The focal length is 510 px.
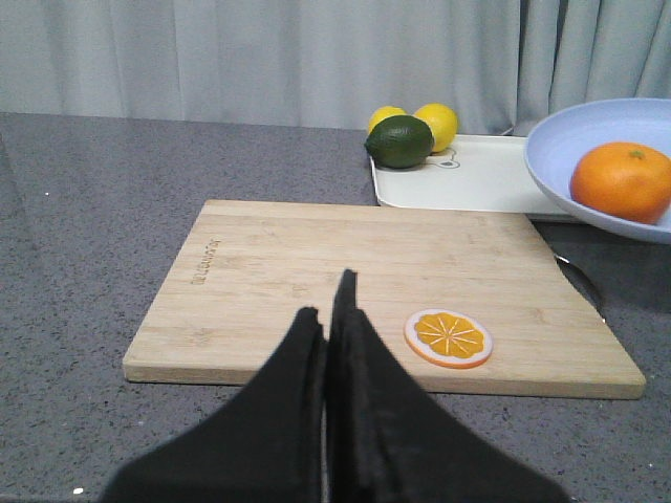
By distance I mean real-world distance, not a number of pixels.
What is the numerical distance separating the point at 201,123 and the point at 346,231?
441 mm

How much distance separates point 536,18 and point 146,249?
0.620 m

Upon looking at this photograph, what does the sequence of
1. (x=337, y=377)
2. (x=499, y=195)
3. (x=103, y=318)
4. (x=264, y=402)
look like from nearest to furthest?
1. (x=264, y=402)
2. (x=337, y=377)
3. (x=103, y=318)
4. (x=499, y=195)

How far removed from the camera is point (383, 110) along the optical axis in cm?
71.8

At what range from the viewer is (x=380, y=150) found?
25.59 inches

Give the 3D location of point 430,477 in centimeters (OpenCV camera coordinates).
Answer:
(1.1, 2.9, 6.0)

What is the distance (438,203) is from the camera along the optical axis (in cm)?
58.6

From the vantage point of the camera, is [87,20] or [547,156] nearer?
[547,156]

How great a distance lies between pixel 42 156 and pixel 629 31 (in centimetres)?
83.3

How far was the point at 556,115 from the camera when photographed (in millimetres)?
505

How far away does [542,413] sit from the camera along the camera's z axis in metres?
0.319

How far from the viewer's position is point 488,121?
82.6cm

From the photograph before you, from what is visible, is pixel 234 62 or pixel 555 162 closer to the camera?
pixel 555 162

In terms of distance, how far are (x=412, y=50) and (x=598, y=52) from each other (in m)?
0.280

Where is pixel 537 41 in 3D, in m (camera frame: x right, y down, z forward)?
(0.293, -0.273, 0.756)

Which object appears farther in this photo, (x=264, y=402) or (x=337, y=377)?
(x=337, y=377)

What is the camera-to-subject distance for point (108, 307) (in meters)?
0.391

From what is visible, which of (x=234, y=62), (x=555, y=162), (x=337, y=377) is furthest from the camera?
(x=234, y=62)

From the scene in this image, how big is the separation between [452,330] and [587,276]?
6.68 inches

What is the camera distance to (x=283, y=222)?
493 mm

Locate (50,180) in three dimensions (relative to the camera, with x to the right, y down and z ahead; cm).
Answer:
(-32.9, -5.5, 59.7)

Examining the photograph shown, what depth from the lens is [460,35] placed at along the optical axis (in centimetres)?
76.5

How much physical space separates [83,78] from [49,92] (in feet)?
0.204
